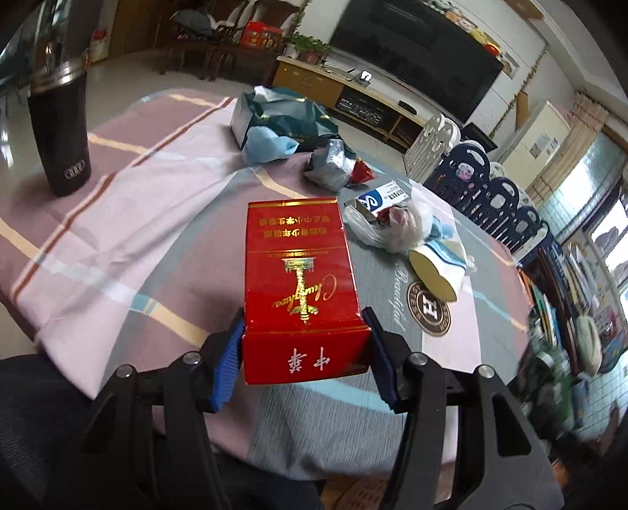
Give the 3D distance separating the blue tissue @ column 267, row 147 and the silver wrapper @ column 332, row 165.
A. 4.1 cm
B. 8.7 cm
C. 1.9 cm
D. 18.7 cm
B.
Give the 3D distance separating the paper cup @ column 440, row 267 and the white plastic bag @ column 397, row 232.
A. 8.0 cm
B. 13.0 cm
A.
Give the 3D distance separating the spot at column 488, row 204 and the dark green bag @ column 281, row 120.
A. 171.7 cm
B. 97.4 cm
A.
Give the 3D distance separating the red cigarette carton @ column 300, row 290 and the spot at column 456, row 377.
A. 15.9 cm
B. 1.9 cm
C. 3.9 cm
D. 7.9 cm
D.
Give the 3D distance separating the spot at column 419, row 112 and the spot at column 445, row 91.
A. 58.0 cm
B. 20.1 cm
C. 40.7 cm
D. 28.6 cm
C.
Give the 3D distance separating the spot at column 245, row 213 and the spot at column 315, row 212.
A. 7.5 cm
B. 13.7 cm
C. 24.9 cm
B.
